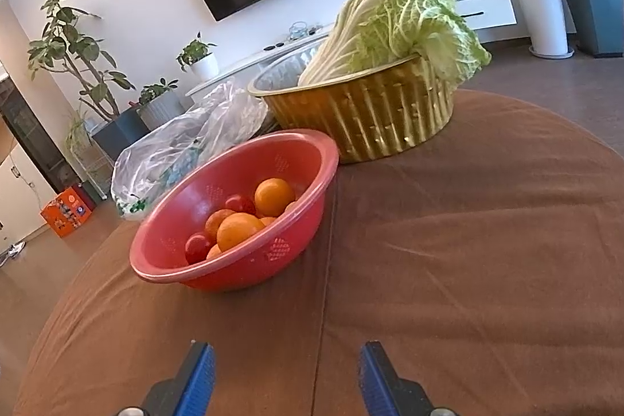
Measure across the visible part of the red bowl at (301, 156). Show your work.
True span: about 16.4 cm
Edges: (142, 278), (337, 160)
Span in pixels = sqrt((337 - 142)^2 + (278 - 160)^2) = 228 px
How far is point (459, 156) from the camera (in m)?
0.277
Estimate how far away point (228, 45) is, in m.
2.000
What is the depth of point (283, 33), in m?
1.906
